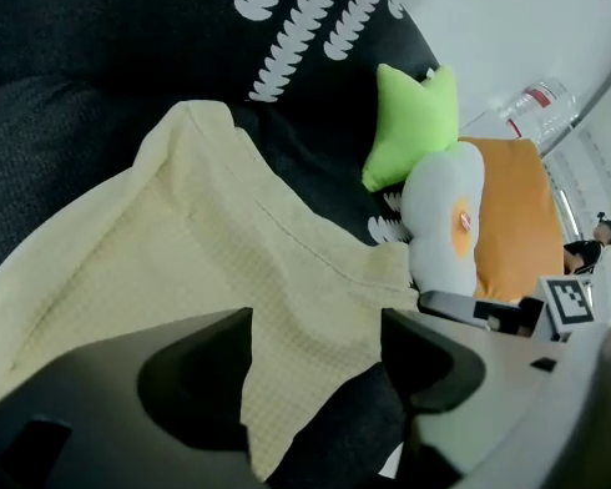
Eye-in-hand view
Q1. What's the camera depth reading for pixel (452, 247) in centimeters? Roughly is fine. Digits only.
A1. 27

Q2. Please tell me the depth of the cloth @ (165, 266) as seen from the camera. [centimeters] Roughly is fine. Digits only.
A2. 12

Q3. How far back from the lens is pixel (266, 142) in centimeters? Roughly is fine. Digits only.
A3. 22

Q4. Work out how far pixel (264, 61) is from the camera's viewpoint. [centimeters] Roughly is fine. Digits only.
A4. 18

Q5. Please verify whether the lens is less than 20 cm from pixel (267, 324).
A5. yes

